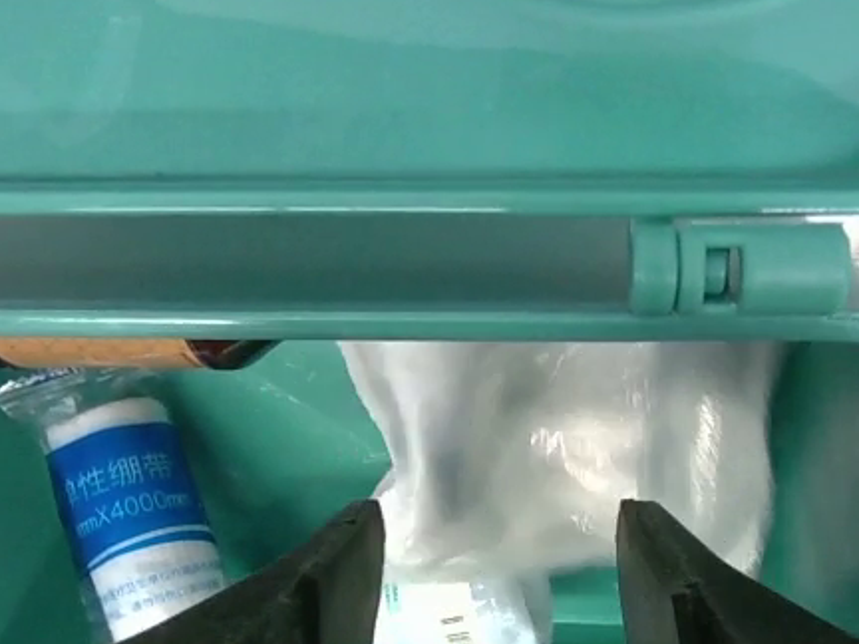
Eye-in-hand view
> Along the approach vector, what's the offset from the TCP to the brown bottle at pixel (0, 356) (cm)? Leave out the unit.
4
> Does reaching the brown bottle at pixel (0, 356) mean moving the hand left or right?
left
